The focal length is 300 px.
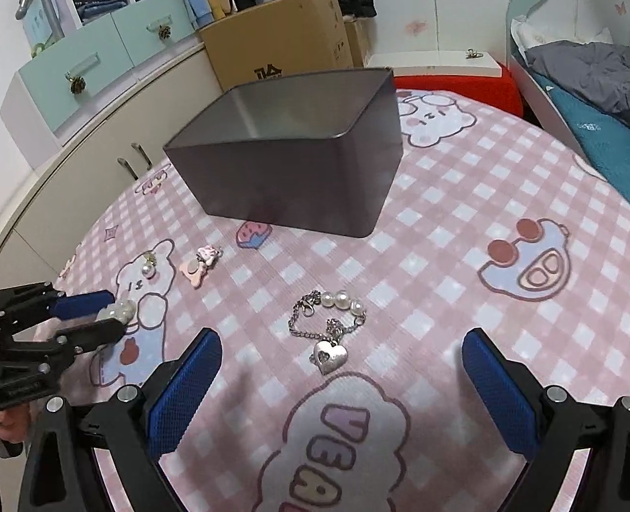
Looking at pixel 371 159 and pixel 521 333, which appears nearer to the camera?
pixel 521 333

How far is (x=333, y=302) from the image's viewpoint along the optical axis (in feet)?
0.497

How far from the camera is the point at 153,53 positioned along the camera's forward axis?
2.518ft

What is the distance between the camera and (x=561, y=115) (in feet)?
2.117

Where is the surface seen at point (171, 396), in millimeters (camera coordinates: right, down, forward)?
(-42, 41, 74)

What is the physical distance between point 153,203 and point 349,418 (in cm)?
27.1

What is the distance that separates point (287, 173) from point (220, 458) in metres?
0.148

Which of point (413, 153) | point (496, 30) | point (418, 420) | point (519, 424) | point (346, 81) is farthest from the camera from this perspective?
point (496, 30)

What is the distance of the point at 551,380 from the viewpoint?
0.305 ft

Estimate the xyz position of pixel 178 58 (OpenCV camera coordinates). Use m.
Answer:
(-0.484, -0.661, 0.789)

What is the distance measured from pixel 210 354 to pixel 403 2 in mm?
1648

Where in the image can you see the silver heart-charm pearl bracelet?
(327,327)

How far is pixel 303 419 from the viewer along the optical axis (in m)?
0.120

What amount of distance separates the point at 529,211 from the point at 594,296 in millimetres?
67

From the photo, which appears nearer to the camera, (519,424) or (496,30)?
(519,424)

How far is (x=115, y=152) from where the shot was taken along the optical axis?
65.7cm

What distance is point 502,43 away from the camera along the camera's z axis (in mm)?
1020

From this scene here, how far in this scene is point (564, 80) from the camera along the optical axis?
667 millimetres
